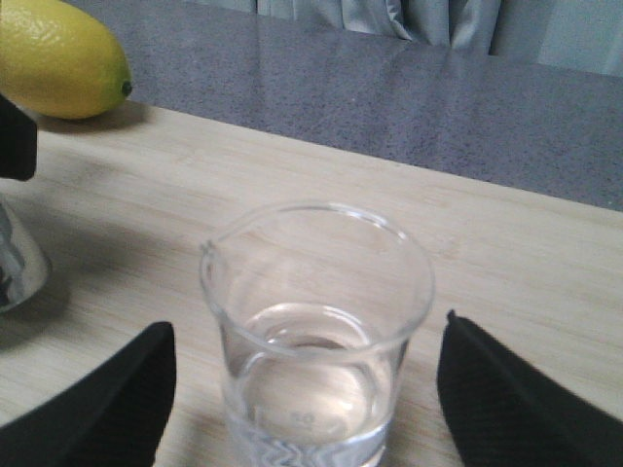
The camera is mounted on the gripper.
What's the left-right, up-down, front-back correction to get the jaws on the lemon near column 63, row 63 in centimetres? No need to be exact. left by 13 cm, then up by 6 cm, then forward by 16 cm
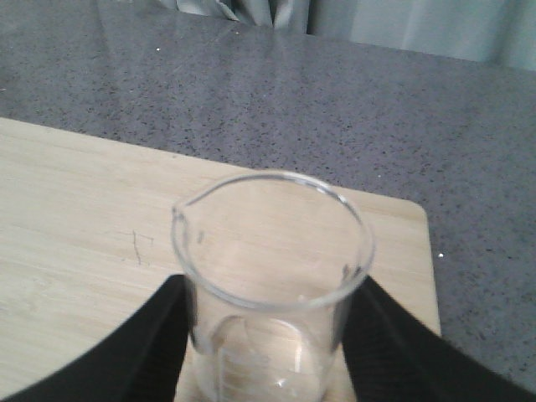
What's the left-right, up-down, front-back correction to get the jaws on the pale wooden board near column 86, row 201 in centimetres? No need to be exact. left by 8 cm, then up by 0 cm, then forward by 8 cm
